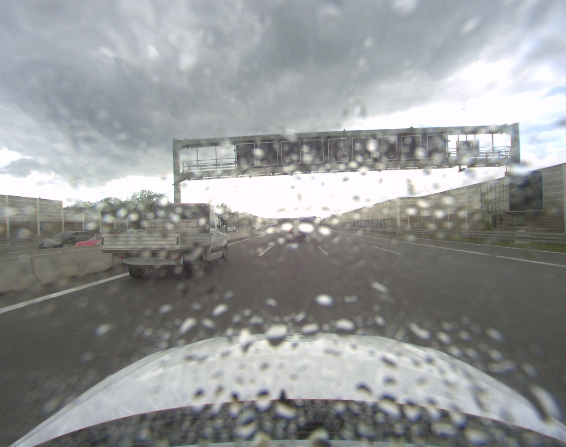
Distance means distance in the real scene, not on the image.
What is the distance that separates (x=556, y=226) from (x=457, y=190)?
1405 cm

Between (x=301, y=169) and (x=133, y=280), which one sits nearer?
(x=133, y=280)

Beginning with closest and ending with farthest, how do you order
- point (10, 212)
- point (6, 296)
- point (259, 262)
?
point (6, 296), point (259, 262), point (10, 212)

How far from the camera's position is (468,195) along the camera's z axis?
31967 mm

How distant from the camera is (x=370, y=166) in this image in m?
21.9

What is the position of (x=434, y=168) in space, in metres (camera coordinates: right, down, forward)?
(12.40, -4.47, 23.30)

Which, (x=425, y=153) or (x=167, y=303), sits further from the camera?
(x=425, y=153)

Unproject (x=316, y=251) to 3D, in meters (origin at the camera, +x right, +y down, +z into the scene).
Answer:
(1.89, 1.56, 16.20)

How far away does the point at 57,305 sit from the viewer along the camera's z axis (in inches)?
230

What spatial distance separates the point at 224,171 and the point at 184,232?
1463cm

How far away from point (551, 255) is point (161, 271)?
1576 centimetres

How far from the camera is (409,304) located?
17.7ft

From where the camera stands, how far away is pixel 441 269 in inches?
368

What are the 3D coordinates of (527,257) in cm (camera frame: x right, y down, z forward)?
(1052, 143, 1213)

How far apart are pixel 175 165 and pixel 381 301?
20688mm

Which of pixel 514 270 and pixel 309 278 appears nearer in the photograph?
pixel 309 278

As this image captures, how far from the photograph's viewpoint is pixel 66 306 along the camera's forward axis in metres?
5.76

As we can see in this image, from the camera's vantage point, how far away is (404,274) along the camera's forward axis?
27.2ft

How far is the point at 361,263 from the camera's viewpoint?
438 inches

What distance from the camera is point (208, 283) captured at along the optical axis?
25.2 feet

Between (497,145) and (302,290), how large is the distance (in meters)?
23.4

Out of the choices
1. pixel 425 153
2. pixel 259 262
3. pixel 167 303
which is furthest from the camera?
pixel 425 153

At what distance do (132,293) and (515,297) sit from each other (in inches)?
318
